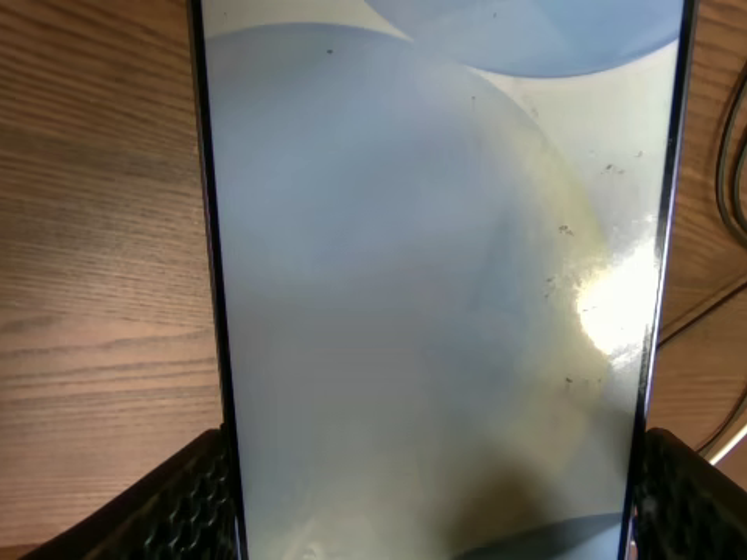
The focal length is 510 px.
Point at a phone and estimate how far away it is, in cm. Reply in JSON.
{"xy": [439, 134], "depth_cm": 7.8}
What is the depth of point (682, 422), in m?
0.506
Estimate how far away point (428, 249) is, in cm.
8.3
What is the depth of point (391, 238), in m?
0.082
